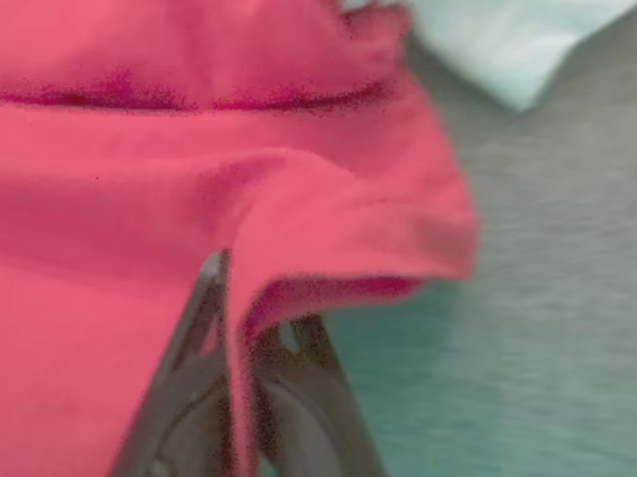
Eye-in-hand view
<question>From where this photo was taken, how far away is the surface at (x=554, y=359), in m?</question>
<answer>About 0.129 m</answer>
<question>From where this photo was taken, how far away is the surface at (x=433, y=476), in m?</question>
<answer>About 0.120 m</answer>
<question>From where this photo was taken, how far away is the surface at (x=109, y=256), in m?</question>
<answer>About 0.127 m</answer>
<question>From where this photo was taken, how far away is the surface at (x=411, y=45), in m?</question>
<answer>About 0.166 m</answer>
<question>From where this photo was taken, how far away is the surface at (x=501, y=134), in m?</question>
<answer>About 0.153 m</answer>
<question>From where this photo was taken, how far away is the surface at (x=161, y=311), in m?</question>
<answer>About 0.119 m</answer>
